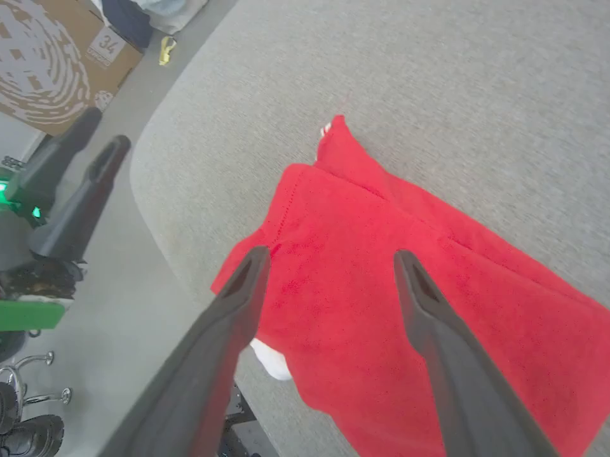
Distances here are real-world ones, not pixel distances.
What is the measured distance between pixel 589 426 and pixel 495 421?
128 millimetres

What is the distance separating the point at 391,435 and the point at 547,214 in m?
0.15

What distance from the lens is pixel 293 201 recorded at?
21.7 centimetres

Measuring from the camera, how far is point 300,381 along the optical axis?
184 mm

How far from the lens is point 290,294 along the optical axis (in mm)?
204

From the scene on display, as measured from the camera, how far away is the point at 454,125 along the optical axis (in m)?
0.20

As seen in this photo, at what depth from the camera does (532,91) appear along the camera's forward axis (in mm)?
186

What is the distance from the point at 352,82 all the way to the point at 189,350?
253mm

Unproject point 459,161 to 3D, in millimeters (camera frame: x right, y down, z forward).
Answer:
(100, -43, 196)

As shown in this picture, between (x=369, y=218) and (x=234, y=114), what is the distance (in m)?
0.22

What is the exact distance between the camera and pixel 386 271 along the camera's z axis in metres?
0.18

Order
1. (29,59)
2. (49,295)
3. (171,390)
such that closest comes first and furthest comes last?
(171,390), (49,295), (29,59)

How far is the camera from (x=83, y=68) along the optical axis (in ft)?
5.34

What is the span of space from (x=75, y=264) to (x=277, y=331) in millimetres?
134

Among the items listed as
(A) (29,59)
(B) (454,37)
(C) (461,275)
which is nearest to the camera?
(C) (461,275)

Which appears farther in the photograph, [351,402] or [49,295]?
[49,295]

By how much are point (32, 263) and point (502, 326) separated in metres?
0.26

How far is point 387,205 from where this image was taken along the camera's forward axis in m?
0.19

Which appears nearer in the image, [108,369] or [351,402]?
[351,402]

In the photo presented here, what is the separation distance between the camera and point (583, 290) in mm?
148

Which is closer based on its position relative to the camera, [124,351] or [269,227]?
[269,227]

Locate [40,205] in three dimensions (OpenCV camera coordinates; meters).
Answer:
(-0.182, -0.016, 0.219)

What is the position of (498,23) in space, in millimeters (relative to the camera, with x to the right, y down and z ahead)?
(138, -147, 212)
